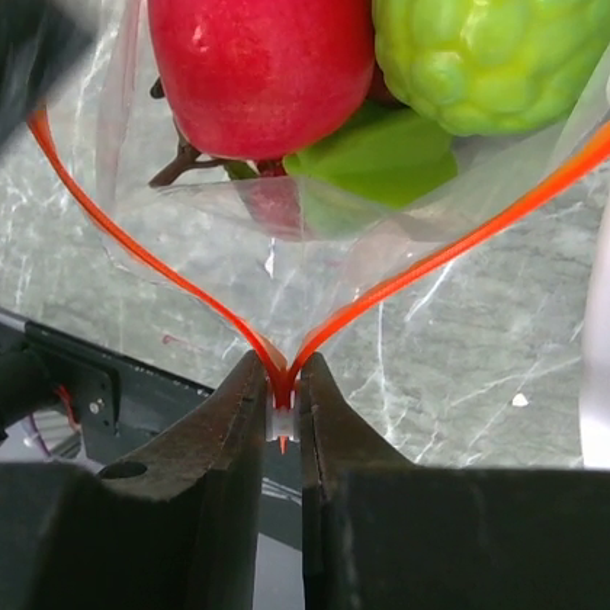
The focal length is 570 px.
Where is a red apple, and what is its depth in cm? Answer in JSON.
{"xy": [262, 31], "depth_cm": 16.0}
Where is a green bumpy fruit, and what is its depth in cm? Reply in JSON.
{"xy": [494, 35], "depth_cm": 14.9}
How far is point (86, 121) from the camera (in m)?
0.420
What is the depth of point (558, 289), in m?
0.305
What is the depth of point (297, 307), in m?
0.390
